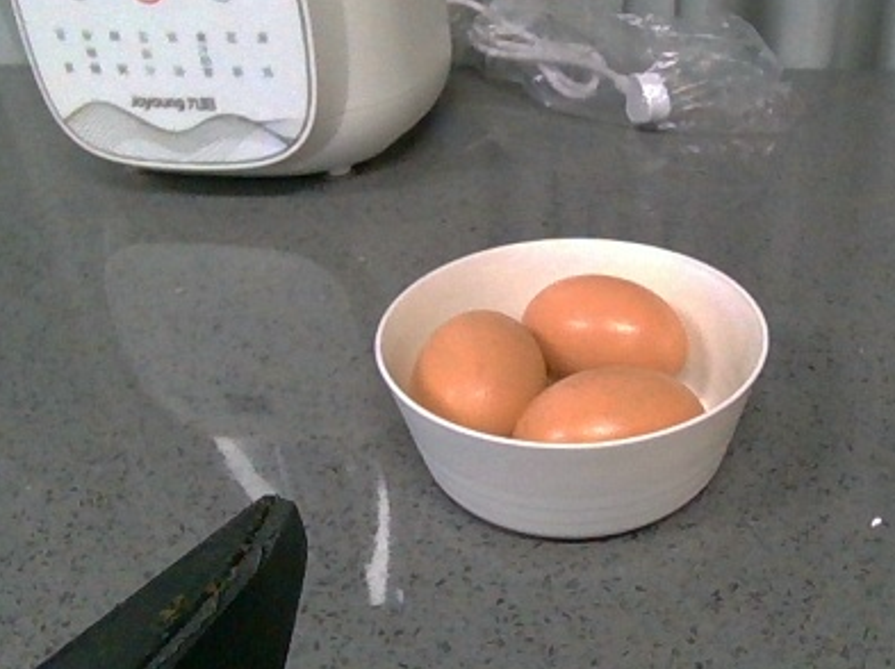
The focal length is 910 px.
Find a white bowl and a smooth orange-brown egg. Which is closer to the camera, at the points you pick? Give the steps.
White bowl: at (552, 490), depth ≈ 24.2 cm
Smooth orange-brown egg: at (593, 319), depth ≈ 29.9 cm
Compare the depths: 24.2 < 29.9
Closer: white bowl
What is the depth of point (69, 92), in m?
0.46
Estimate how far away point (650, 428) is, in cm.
24.7
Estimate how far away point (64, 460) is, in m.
0.30
